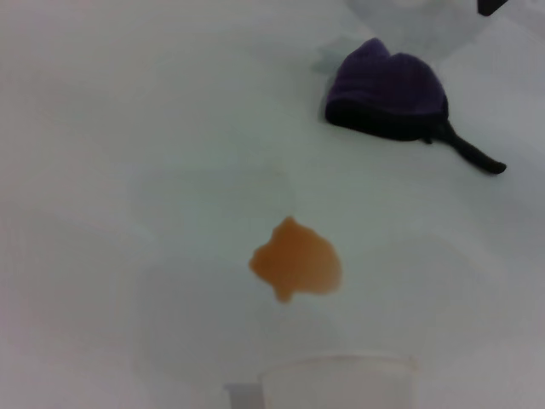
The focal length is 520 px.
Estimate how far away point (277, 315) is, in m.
0.286
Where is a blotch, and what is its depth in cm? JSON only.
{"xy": [295, 260], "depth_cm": 31.1}
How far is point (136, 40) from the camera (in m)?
0.398
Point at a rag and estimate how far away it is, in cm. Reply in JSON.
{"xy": [387, 88], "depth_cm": 38.9}
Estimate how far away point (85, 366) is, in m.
0.248
